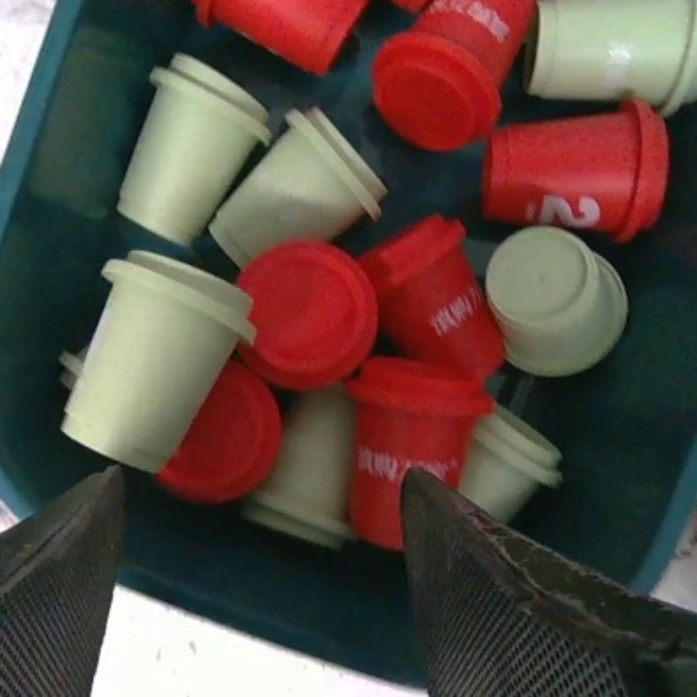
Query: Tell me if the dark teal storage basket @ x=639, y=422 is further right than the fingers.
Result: Yes
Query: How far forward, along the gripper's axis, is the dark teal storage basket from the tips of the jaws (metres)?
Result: ~0.023 m
